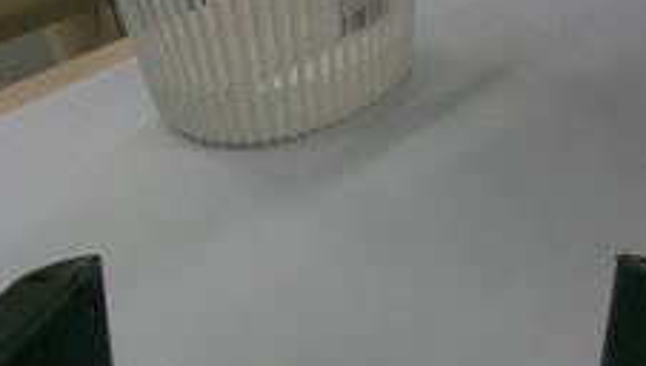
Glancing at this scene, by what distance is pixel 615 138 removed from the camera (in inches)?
11.77

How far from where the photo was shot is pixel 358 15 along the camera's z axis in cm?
30.1

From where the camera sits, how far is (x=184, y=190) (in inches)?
11.62

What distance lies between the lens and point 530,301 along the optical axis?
21.6 centimetres

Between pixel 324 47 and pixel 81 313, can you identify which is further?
pixel 324 47

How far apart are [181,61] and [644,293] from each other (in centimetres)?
25.2

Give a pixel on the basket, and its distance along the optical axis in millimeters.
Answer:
(267, 21), 286 millimeters

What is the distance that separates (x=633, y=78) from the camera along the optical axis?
0.348 meters

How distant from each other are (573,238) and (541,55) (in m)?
0.172

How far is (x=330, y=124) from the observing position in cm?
32.4

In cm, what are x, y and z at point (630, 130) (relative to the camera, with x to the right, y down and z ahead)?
(14.7, -2.5, 30.4)

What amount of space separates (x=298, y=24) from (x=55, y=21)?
1.522 meters

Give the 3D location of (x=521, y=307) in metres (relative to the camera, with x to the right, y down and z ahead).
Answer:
(0.069, 0.043, 0.214)

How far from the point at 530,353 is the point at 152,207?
0.176m

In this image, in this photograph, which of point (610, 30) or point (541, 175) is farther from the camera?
point (610, 30)

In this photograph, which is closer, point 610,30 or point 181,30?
point 181,30

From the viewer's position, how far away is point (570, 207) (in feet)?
0.847

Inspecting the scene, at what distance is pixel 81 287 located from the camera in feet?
0.281
